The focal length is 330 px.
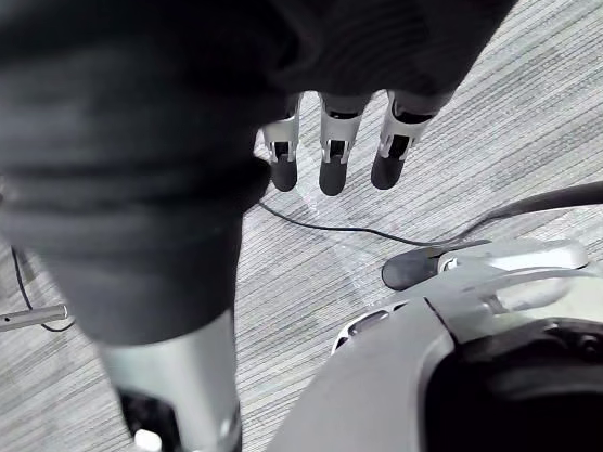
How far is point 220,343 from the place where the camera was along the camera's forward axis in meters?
0.066

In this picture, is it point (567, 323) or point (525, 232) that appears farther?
point (525, 232)

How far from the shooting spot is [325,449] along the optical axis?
0.078m

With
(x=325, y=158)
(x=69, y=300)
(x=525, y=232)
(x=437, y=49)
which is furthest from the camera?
(x=525, y=232)

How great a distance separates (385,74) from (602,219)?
0.629 metres

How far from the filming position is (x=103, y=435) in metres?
0.683

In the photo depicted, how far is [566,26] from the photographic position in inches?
21.96

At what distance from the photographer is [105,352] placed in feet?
0.198

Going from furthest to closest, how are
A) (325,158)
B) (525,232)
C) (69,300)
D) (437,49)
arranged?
(525,232) → (325,158) → (437,49) → (69,300)

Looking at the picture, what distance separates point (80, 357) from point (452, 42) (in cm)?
89.5

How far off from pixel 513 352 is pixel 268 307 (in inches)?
22.44

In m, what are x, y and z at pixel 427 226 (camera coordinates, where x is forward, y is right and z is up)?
(0.576, 0.213, -0.001)

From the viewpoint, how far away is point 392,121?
145 millimetres

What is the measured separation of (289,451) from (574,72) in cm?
70.3

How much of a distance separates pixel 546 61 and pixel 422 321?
25.19 inches

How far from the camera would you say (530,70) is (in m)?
0.564

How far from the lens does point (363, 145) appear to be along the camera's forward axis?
23.84 inches

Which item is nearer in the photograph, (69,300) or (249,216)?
(69,300)

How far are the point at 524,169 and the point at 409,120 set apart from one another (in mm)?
523

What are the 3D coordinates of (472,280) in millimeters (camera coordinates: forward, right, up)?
(158, 79, -25)

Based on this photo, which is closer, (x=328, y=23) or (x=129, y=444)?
(x=328, y=23)

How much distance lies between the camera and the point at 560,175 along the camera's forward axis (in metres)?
0.549

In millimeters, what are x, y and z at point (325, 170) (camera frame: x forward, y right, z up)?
(185, 13, 31)
